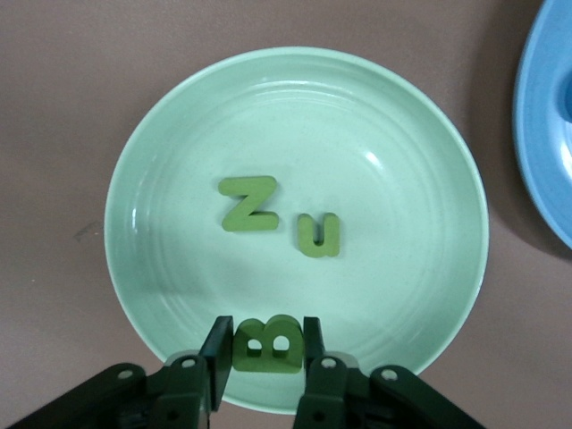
What is the depth value of the pale green plate at pixel (402, 179)? Tell me briefly.
=> Depth: 188 mm.
From the camera, how far is point (142, 343)? Tell me briefly.
=> Looks like 227 mm.
I'm wondering how far the pale green plate at pixel (402, 179) is from point (398, 198). Tell me briefly.
=> About 11 mm, straight-line.
how far away is point (410, 180) from the camera in this shot
Tell me briefly.
=> Looks like 187 mm.
Any idea how far point (410, 180) is from point (516, 347)? Tell me briefly.
=> Close to 130 mm.
please estimate depth for point (516, 347)
Tell me briefly.
=> It's about 215 mm away.
